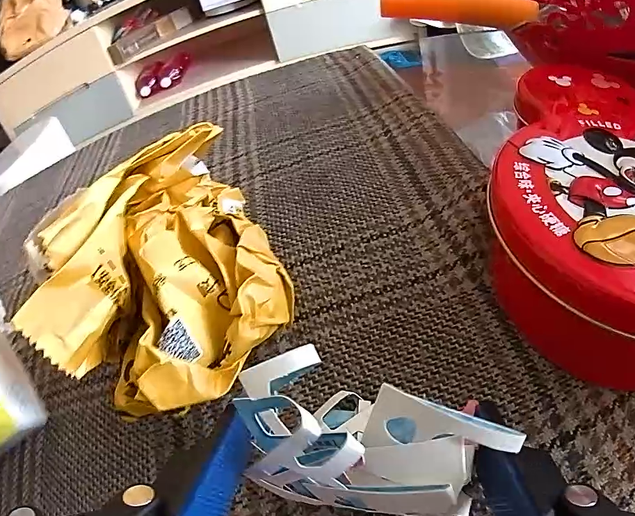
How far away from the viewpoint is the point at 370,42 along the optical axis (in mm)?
1246

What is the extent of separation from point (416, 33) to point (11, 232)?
4.279 feet

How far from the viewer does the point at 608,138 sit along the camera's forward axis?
0.127 meters

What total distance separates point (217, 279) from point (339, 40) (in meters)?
1.315

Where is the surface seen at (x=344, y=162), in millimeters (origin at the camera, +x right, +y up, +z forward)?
(14, 50, 222)

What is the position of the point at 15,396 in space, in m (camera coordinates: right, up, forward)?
(-0.123, -0.051, 0.134)

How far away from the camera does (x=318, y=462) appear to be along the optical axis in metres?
0.090

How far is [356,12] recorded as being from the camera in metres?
1.169

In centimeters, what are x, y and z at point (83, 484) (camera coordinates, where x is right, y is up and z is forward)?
(-9.1, -8.2, 12.8)

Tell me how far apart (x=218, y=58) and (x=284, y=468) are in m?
1.541

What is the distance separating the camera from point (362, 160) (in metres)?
0.219

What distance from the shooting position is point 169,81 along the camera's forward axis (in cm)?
130.8

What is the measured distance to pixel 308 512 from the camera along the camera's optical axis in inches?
4.23

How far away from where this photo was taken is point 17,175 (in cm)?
97.3

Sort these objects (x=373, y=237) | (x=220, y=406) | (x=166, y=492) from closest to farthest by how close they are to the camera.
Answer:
(x=166, y=492) < (x=220, y=406) < (x=373, y=237)

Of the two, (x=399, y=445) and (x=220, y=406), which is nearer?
(x=399, y=445)

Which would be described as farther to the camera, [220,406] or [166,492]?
[220,406]

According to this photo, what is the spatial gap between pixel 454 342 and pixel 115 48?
55.95 inches

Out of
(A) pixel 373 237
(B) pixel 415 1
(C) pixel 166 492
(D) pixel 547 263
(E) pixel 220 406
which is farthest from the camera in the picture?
(B) pixel 415 1

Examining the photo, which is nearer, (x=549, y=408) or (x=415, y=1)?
(x=549, y=408)

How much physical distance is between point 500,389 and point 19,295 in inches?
10.56

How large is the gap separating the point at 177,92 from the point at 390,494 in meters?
1.427

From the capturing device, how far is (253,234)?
0.135m
